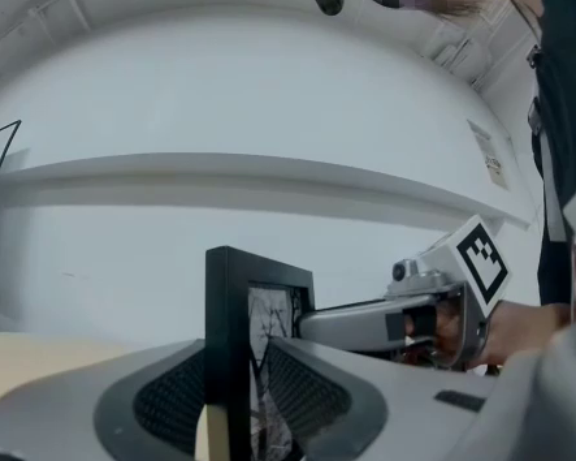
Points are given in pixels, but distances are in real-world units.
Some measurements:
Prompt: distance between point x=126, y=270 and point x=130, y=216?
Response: About 227 mm.

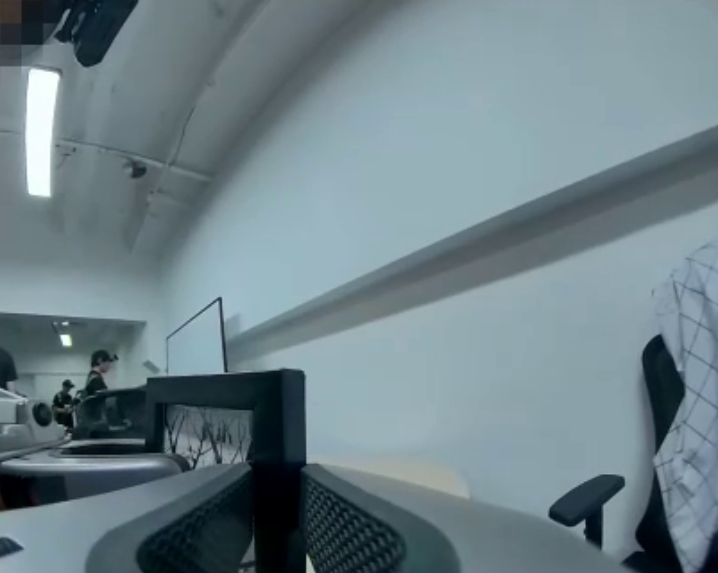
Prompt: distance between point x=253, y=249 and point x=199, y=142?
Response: About 1112 mm.

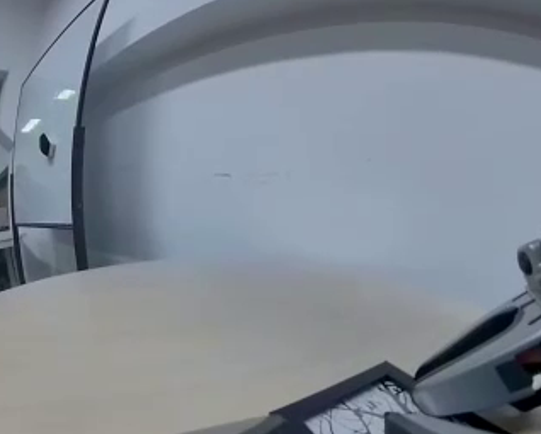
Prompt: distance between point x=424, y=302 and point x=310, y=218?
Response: About 375 mm.

